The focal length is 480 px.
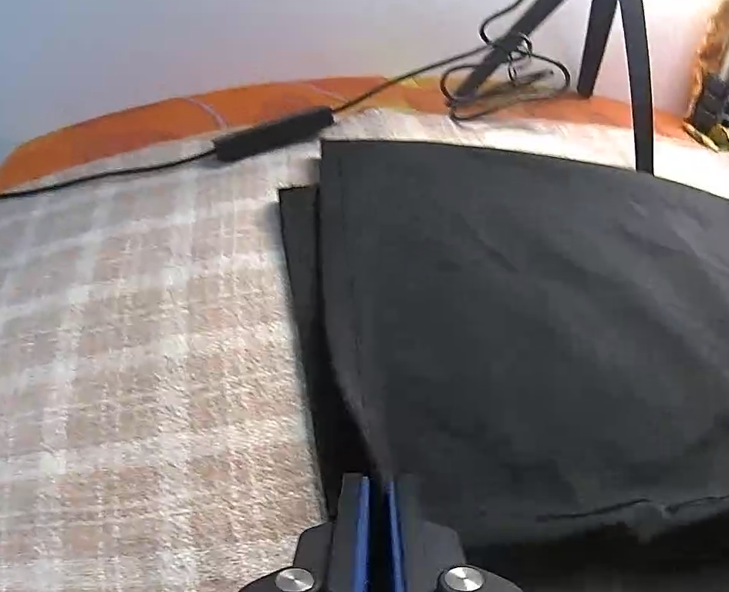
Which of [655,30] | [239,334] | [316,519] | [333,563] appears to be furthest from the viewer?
[655,30]

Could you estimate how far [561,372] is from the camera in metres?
0.162

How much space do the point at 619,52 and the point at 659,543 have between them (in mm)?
421

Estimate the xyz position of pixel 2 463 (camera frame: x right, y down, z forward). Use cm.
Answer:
(-13.6, 5.6, 13.0)

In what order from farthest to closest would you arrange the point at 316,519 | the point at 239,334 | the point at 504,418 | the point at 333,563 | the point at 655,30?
the point at 655,30, the point at 239,334, the point at 504,418, the point at 316,519, the point at 333,563

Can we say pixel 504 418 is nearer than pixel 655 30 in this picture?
Yes

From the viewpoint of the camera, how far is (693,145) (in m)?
0.358

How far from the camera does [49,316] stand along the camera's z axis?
17.6cm

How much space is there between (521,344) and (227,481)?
0.114 m

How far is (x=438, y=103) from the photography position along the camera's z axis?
0.308 m

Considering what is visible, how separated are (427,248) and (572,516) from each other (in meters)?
0.121

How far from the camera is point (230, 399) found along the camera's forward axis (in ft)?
0.505

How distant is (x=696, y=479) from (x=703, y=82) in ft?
1.422

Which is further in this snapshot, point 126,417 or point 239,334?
point 239,334

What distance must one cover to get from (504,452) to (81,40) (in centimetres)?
38.3

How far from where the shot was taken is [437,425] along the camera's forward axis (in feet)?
0.477

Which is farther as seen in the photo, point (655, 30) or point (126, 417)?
point (655, 30)

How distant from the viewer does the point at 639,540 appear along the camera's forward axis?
0.118 meters

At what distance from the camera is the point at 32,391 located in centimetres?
15.1

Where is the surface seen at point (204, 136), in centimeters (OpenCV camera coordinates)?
(-10.0, -10.3, 27.6)

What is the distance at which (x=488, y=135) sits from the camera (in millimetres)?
285

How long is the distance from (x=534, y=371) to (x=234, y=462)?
109mm

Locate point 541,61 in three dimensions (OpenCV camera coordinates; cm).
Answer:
(15.4, -21.7, 36.9)
